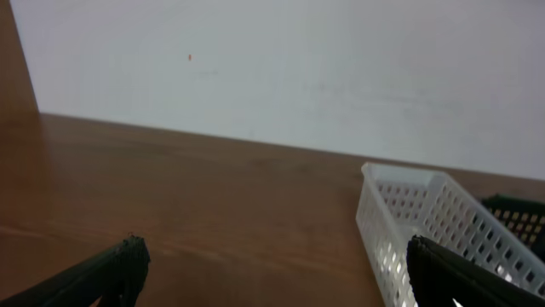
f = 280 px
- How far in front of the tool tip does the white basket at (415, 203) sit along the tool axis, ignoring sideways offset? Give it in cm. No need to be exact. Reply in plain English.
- Depth-wise, along the approach, the white basket lies in front of the fingers by 27 cm.
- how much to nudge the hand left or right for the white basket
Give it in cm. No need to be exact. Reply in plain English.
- The lateral move that lines the hand up with the white basket is 21 cm right.
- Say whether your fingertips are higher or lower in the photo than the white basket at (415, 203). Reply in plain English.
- The fingertips are lower in the photo.
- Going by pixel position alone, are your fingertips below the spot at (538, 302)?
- No.
